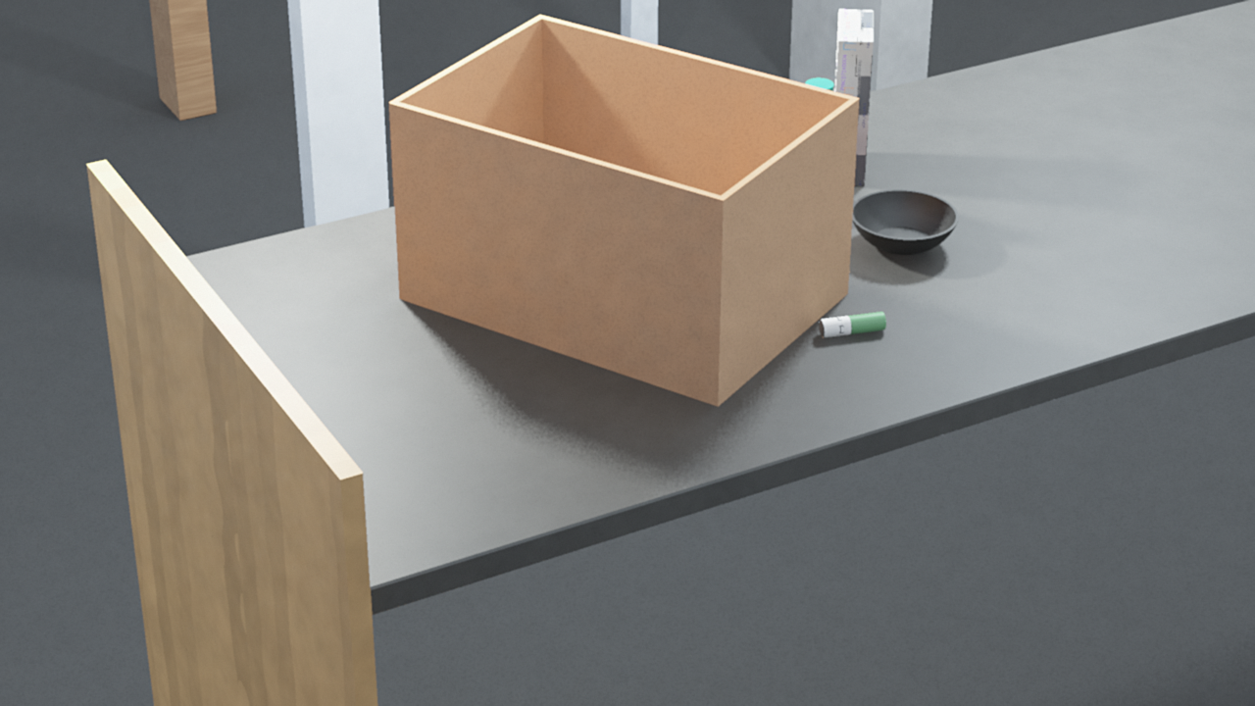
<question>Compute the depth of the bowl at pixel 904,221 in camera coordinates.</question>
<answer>2.62 metres.</answer>
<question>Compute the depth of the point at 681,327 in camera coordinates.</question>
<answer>2.29 metres.</answer>
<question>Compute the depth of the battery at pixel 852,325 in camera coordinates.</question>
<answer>2.41 metres.</answer>
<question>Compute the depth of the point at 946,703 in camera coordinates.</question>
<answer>3.32 metres.</answer>
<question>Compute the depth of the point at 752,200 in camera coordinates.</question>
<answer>2.25 metres.</answer>
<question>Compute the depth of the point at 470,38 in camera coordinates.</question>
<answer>5.26 metres.</answer>
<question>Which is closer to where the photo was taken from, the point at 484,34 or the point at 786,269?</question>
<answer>The point at 786,269.</answer>
